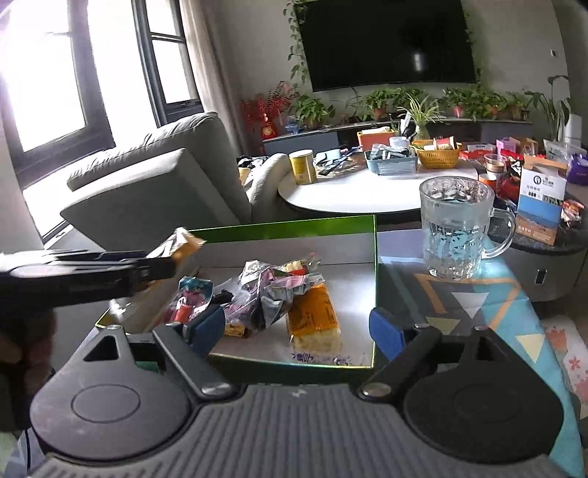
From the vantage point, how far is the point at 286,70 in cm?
215.3

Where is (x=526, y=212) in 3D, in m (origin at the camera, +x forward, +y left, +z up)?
(0.545, -0.626, 0.087)

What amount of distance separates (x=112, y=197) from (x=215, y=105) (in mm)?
1860

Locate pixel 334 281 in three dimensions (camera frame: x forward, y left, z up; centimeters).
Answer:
(32.9, -4.5, -4.5)

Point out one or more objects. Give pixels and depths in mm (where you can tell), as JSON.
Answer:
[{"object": "orange packet", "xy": [314, 318], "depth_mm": 232}, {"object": "glass mug", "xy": [456, 228]}]

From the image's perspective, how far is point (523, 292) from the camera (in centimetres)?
22.4

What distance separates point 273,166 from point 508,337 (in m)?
0.93

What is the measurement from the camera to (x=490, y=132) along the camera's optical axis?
6.190 feet

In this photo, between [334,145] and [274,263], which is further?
[334,145]

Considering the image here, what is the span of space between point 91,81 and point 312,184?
1.39 metres

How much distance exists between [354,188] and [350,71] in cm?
185.3

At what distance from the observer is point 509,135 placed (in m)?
1.83

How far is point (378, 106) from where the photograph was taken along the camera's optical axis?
2.00 m

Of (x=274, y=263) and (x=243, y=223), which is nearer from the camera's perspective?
(x=274, y=263)

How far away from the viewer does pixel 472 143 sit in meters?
1.97

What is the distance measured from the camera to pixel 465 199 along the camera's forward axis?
10.78 inches

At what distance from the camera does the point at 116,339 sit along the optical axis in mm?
72

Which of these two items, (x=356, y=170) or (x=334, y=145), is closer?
(x=356, y=170)
